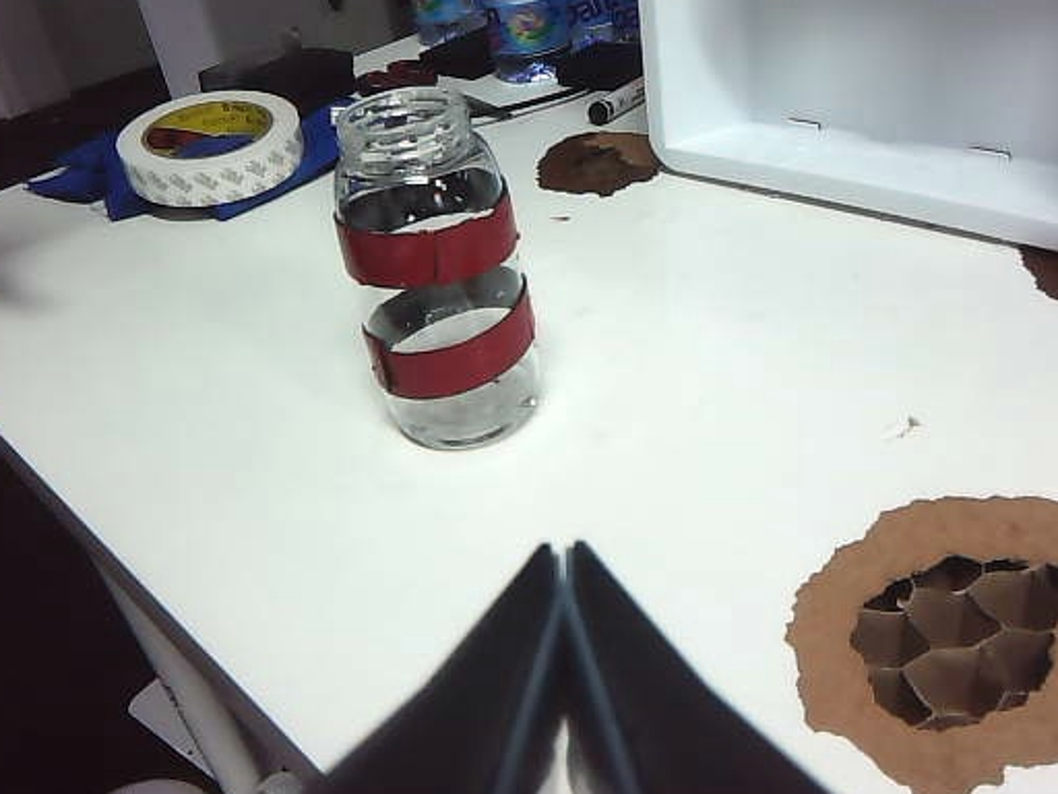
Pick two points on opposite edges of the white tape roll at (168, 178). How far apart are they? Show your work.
True size ~ 10.9 cm
Edge pixels: (125, 166), (300, 129)
Size in the image = sqrt((300 - 125)**2 + (166 - 129)**2) = 179 px
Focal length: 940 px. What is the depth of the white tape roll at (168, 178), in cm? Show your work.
Depth = focal length * true size / size in the image = 940 * 10.9 / 179 = 57.2 cm
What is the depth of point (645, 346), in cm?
40.7
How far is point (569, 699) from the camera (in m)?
0.075
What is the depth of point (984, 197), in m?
0.437
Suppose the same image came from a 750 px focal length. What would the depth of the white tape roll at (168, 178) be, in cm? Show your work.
Depth = focal length * true size / size in the image = 750 * 10.9 / 179 = 45.7 cm
